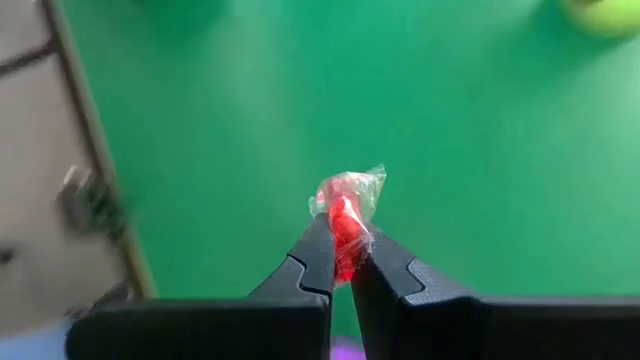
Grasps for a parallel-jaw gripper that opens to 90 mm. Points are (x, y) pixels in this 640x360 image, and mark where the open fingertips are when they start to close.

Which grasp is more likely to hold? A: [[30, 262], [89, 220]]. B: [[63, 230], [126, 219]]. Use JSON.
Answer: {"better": "B", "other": "finger_hits_object"}

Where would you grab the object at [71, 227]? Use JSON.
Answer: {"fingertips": [[64, 241], [119, 180]]}

